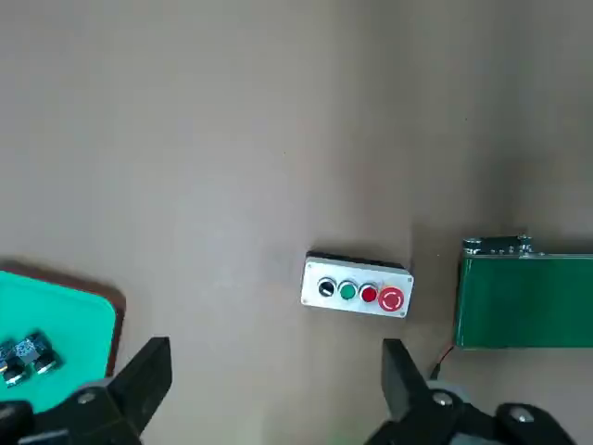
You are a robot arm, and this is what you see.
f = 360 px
Is the red button located at <390, 297> narrow enough for the jaws at an opening of 20 millimetres? Write 1 for yes and 0 for no. -> 0
To be horizontally centred in the wrist-camera photo, does the red button located at <390, 297> need to move right or left? -> left
From the red button located at <390, 297>, in which camera directions and by how much does the green button located at <346, 289> lie? Left/right, up/down, forward/back please. Report lengths in mm. -> 66 millimetres left; 11 millimetres up; 6 millimetres forward
